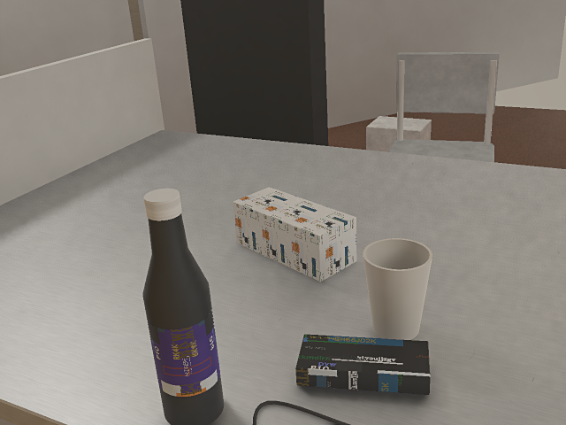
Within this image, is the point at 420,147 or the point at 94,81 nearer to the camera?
the point at 94,81

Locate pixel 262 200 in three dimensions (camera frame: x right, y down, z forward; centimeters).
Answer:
(-3.1, -1.8, 90.7)

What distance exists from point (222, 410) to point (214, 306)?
0.192 meters

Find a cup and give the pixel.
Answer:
(397, 286)

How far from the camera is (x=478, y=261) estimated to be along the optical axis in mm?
845

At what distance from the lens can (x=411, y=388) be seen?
610 millimetres

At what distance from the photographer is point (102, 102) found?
1.338 metres

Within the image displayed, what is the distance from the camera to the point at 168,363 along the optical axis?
1.827ft

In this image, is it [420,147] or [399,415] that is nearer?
[399,415]

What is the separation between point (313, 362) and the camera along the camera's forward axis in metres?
0.631

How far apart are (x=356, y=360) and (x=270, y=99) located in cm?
173.7

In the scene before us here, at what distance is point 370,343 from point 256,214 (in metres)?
0.291

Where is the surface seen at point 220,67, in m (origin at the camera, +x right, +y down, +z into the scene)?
(-0.235, -0.545, 2.309)

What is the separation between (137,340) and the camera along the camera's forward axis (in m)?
0.724

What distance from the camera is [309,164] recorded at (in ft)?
4.077

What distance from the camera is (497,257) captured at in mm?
852

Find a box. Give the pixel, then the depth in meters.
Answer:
(364, 364), 0.624 meters

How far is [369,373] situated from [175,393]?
0.626 ft

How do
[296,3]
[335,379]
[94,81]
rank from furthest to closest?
1. [296,3]
2. [94,81]
3. [335,379]

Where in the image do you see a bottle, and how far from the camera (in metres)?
(179, 319), 0.536 metres
